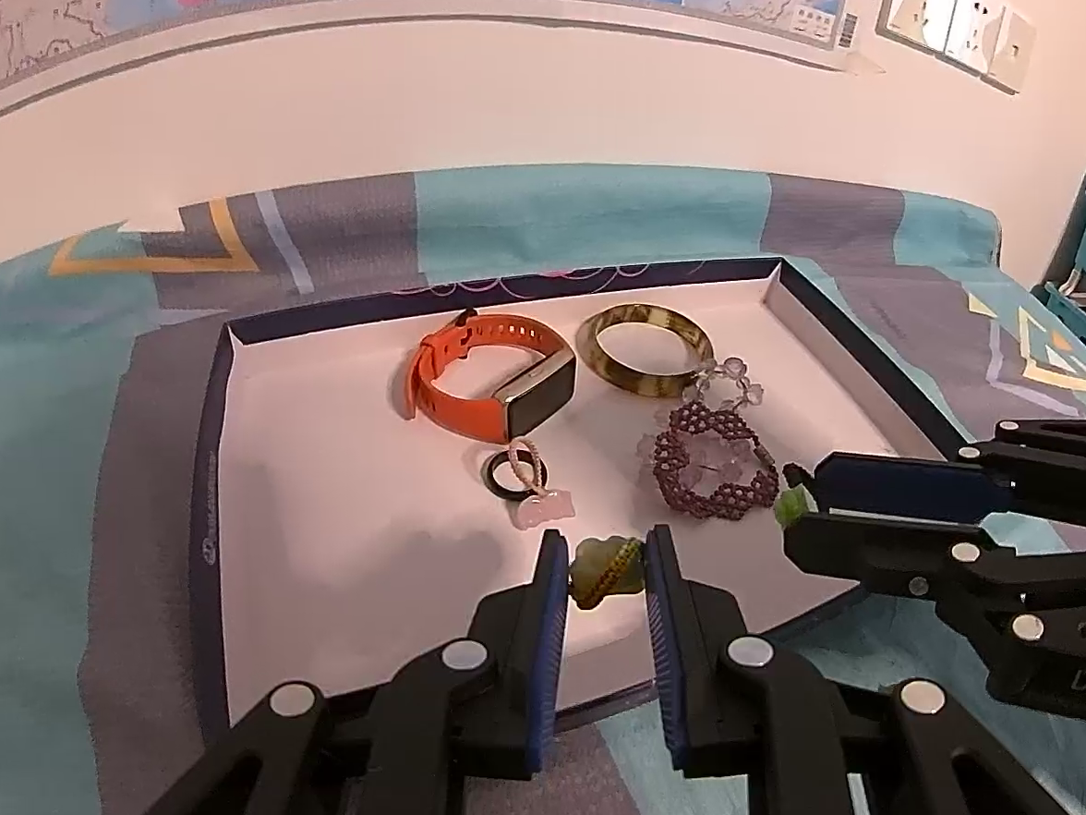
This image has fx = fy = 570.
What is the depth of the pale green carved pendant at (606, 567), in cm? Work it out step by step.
Actual span ≈ 1.3 cm
Edges: (606, 538), (606, 597)
Span in the image = 597 − 538 = 59 px
Distance = focal length × actual span ÷ span in the image = 570 × 1.3 ÷ 59 = 12.6 cm
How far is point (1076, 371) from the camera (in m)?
0.356
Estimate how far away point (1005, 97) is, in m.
0.427
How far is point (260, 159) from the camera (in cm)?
25.9
